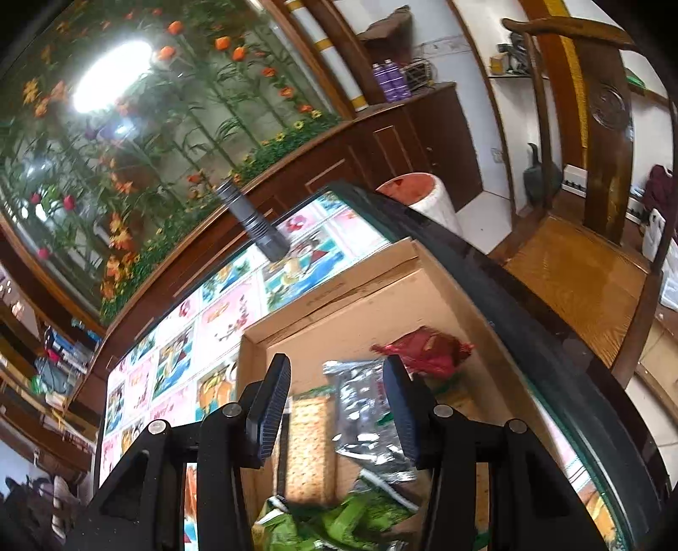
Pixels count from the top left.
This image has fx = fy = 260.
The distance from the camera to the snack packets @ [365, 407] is 0.16 metres.
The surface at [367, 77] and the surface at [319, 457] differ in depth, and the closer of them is the surface at [319, 457].
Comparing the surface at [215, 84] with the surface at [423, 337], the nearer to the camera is the surface at [423, 337].
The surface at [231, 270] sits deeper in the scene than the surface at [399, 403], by 0.39 metres.
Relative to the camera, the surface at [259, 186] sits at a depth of 1.08 metres.
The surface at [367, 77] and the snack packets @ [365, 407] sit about 1.45 metres from each other.
